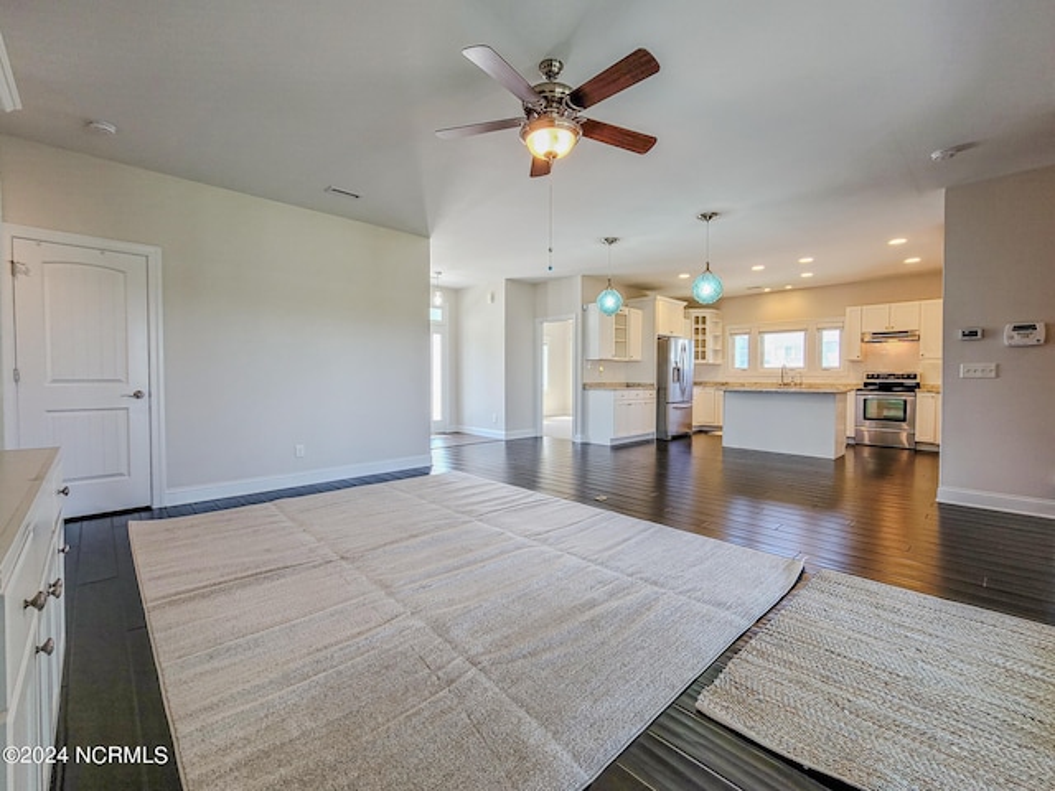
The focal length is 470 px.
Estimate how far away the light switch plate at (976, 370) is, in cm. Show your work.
Edge pixels: (959, 370), (997, 370)
Actual size ~ 32.7 cm
Size in the image = 997 - 959 = 38 px
Distance = focal length * actual size / size in the image = 470 * 32.7 / 38 = 404.4 cm
